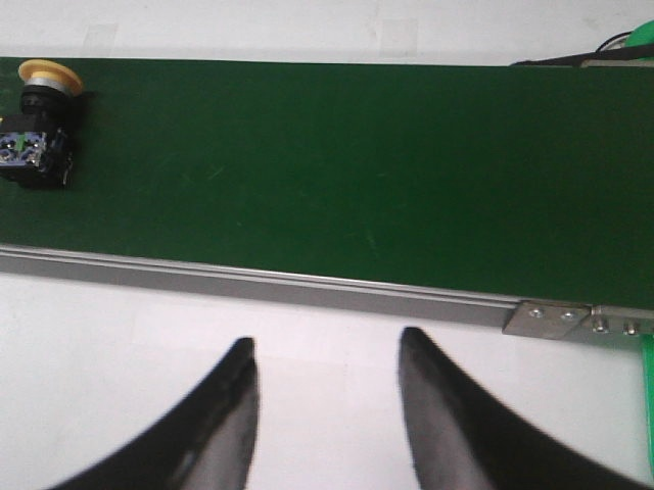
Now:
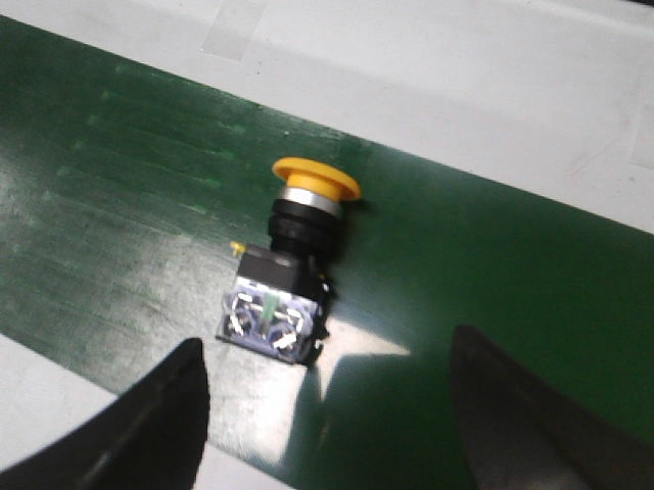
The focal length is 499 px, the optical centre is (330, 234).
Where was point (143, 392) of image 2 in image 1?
on the gripper
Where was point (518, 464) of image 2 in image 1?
on the gripper
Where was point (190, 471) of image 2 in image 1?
on the gripper
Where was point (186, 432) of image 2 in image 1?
on the gripper
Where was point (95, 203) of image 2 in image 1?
out of view
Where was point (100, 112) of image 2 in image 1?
out of view
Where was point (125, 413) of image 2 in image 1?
on the gripper
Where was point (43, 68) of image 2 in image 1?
out of view
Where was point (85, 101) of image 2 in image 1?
out of view
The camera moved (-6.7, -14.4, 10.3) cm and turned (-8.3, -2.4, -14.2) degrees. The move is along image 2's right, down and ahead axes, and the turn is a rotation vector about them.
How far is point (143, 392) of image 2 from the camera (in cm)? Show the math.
Same point in image 1: it moves with the camera, so can't triangulate
Depth ≈ 8.8 cm
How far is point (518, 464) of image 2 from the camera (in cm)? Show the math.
Same point in image 1: it moves with the camera, so can't triangulate
Depth ≈ 8.2 cm
